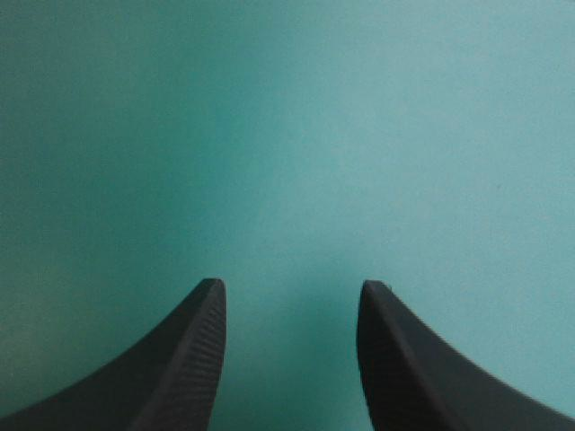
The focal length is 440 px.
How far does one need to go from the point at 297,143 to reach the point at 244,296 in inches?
3.93

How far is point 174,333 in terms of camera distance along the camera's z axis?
3.49 inches

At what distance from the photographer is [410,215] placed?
263 mm

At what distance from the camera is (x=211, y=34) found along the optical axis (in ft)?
1.003

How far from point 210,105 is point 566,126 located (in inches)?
8.58

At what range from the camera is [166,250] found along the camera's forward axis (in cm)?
27.5

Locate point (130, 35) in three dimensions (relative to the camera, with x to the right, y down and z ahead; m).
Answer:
(-0.109, -0.112, 0.314)

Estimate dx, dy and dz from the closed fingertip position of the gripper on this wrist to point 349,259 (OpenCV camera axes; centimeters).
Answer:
(3.6, 0.6, 13.9)

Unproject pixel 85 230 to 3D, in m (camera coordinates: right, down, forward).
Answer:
(-0.127, 0.023, 0.284)

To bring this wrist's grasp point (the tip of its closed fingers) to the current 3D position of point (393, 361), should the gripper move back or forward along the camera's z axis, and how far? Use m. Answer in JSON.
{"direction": "back", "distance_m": 0.033}

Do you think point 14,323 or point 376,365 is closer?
point 376,365

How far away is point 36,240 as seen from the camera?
0.286 m

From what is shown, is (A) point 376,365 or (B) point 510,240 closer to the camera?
(A) point 376,365

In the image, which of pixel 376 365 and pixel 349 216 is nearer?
pixel 376 365

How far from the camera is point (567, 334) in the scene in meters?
0.240

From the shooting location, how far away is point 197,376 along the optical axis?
0.299 feet

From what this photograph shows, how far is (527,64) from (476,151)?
65 mm

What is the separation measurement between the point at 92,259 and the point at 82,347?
0.171 feet

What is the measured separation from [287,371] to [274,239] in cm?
7.5

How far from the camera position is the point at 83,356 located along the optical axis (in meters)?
0.265

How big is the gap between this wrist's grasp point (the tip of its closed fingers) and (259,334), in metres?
0.145

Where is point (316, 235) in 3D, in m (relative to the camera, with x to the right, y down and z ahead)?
(0.018, 0.025, 0.266)

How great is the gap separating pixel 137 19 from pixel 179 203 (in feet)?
0.459

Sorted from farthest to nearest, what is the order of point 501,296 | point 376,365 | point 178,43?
point 178,43 > point 501,296 > point 376,365

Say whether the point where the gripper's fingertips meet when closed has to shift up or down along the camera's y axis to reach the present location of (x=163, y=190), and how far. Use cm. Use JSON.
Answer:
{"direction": "up", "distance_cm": 3.5}

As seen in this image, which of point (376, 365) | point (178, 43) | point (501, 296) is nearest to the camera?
point (376, 365)

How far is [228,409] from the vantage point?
0.251 meters
